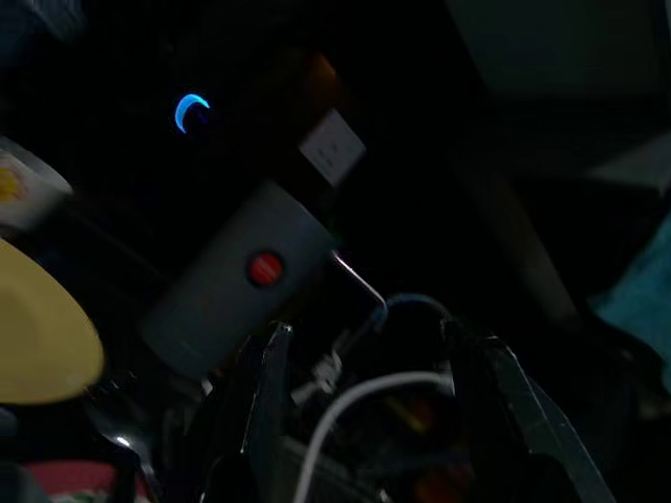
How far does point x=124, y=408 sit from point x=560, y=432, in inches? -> 13.0 inches.
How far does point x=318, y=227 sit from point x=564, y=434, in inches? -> 18.3 inches.
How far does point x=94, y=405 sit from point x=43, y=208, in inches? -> 9.6 inches.
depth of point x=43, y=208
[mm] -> 433 millimetres.
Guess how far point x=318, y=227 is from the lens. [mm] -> 523 millimetres.
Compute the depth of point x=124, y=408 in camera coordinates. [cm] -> 31.6 centimetres.
